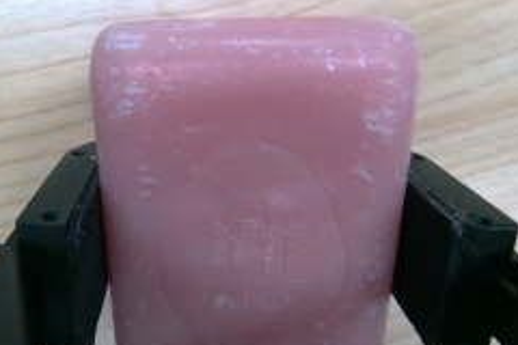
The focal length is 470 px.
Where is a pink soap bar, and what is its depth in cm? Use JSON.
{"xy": [253, 111], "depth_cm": 7.1}
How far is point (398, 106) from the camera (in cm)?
7.0
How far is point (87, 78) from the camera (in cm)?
11.2
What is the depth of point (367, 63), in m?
0.07
